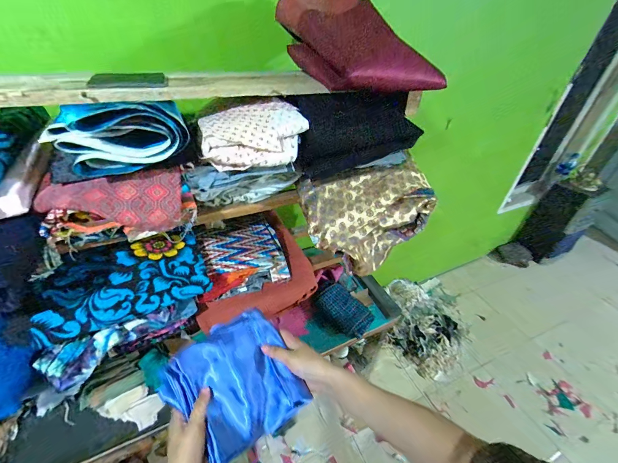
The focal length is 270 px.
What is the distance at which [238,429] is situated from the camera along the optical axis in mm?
381

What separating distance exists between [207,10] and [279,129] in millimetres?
594

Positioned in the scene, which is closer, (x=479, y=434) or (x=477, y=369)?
(x=479, y=434)

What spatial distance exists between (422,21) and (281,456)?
1.432 meters

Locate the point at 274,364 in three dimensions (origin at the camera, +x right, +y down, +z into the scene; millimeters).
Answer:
(-54, 210, 427)

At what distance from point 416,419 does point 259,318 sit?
0.271 m

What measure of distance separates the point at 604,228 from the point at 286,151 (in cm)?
235.5

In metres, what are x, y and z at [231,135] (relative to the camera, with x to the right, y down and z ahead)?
(-0.122, -0.152, 0.429)

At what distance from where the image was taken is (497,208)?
6.455 ft

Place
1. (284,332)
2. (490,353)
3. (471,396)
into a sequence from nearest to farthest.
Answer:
1. (284,332)
2. (471,396)
3. (490,353)

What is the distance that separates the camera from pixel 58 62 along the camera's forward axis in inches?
27.72

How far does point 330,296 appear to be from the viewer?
0.944m

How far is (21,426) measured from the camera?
621 mm

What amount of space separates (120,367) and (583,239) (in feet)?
8.618

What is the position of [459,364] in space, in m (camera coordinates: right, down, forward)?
(0.761, 0.672, 1.374)

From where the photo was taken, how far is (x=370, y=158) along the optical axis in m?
0.575

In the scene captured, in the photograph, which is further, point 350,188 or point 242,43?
point 242,43

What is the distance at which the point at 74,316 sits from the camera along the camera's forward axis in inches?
17.11

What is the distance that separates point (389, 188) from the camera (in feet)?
1.837

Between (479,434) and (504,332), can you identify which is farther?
(504,332)

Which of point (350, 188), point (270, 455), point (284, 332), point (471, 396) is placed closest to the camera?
point (284, 332)

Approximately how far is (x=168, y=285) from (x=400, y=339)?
4.311 feet

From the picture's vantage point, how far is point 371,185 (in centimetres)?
56.9
